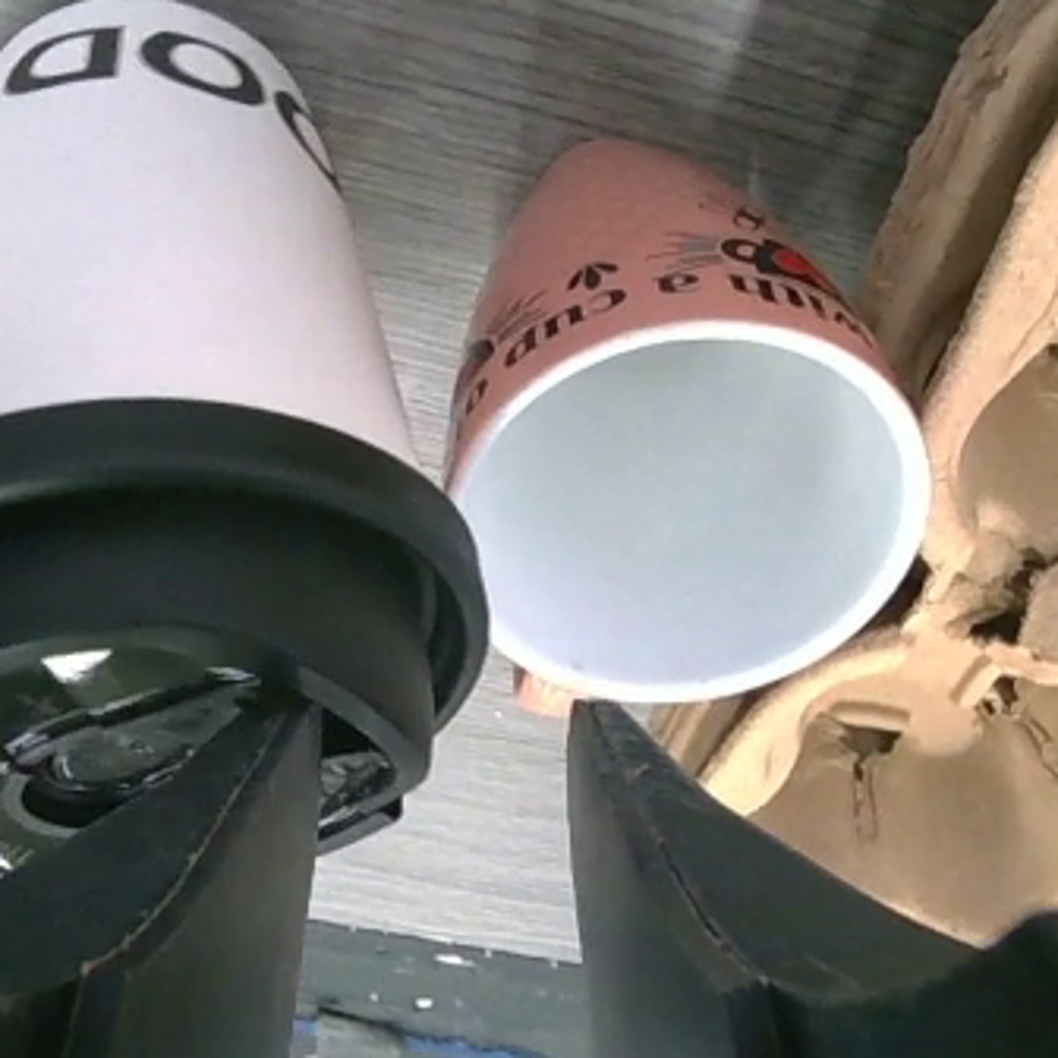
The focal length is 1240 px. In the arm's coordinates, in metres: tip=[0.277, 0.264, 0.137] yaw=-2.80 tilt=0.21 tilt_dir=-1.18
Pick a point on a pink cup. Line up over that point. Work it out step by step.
Pink cup: pixel (710, 502)
Going straight down, the gripper lands at: (438, 718)
Offset right in the picture ≈ 0.044 m
Offset up in the picture ≈ -0.011 m, after correcting for the viewing angle (in raw pixels, the point is above the landing spot)
Picture right, in the arm's axes = (cos(yaw), sin(yaw)) = (cos(-2.80), sin(-2.80)) = (-0.942, -0.335)
Picture up, in the arm's axes = (-sin(yaw), cos(yaw)) = (0.335, -0.942)
Move = offset right × picture right + offset up × picture up = 0.044 × (-0.942, -0.335) + (-0.011) × (0.335, -0.942) = (-0.045, -0.004) m
Goal = tip + move = (0.277, 0.264) + (-0.045, -0.004) = (0.232, 0.260) m
Distance to move = √((-0.045)² + (-0.004)²) = 0.045 m
Already lined up (within 0.02 m)? 0.045 ≥ 0.02, so no
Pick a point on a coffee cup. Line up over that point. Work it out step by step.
Coffee cup: pixel (159, 234)
Going straight down, the gripper lands at: (438, 718)
Offset right in the picture ≈ -0.036 m
Offset up in the picture ≈ 0.046 m
Picture right, in the arm's axes = (cos(yaw), sin(yaw)) = (cos(-2.80), sin(-2.80)) = (-0.942, -0.335)
Picture up, in the arm's axes = (-sin(yaw), cos(yaw)) = (0.335, -0.942)
Move = offset right × picture right + offset up × picture up = -0.036 × (-0.942, -0.335) + 0.046 × (0.335, -0.942) = (0.049, -0.031) m
Goal = tip + move = (0.277, 0.264) + (0.049, -0.031) = (0.326, 0.233) m
Distance to move = √(0.049² + (-0.031)²) = 0.058 m
Already lined up (within 0.02 m)? 0.058 ≥ 0.02, so no
